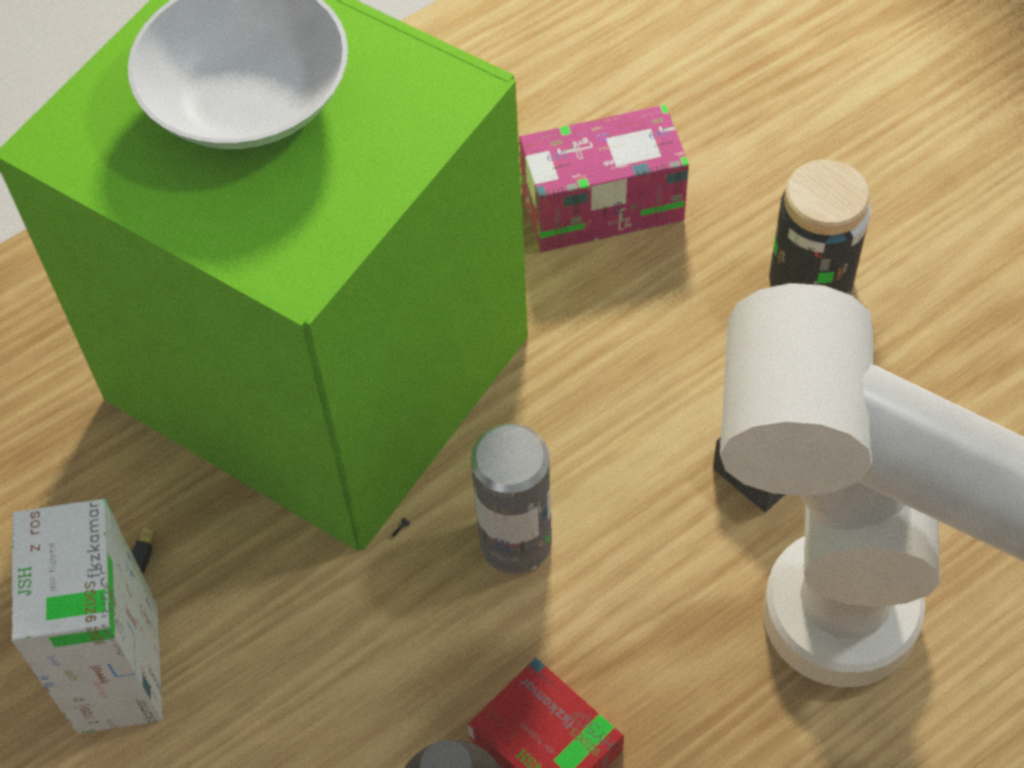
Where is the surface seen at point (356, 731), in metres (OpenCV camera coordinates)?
(-0.108, 0.242, 1.206)

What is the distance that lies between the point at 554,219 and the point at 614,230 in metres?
0.060

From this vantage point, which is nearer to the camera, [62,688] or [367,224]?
[367,224]

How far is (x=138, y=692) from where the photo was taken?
1167mm

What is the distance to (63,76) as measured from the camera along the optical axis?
2.666m

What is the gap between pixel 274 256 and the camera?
1050 mm

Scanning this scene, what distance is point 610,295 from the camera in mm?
1391

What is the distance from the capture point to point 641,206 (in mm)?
1396

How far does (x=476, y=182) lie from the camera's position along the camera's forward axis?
1139mm

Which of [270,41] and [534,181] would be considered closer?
[270,41]

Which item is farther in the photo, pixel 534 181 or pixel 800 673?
pixel 534 181

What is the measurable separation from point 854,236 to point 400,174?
38.9 centimetres

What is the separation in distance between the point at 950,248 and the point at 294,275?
607mm

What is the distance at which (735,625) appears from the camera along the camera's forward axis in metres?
1.238

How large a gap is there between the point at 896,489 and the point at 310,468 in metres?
0.423

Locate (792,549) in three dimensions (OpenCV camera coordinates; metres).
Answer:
(0.199, 0.117, 1.229)

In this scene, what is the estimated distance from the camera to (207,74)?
3.684ft

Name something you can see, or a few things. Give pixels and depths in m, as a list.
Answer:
- box (544, 725): 1.173 m
